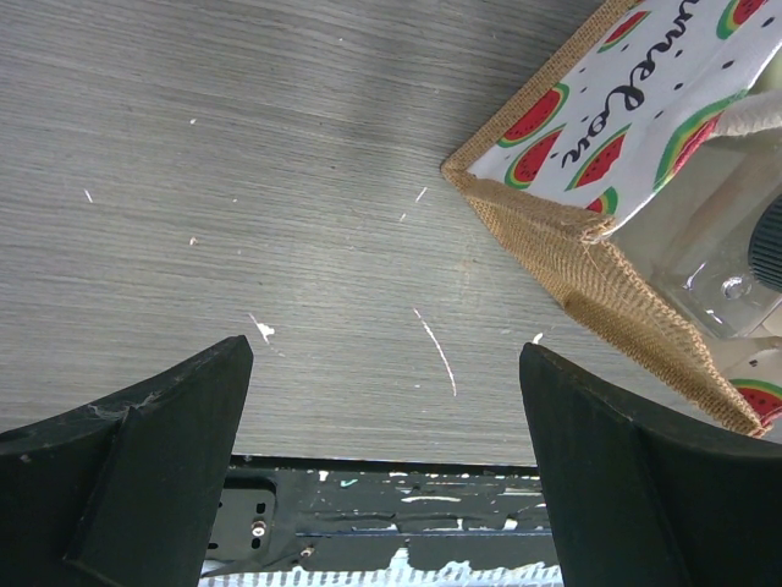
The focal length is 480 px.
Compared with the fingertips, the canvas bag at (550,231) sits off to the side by 59 mm right.
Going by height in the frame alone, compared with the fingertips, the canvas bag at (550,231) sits higher.
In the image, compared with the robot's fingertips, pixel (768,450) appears lower.
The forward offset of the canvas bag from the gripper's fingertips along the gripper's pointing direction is 44 mm.
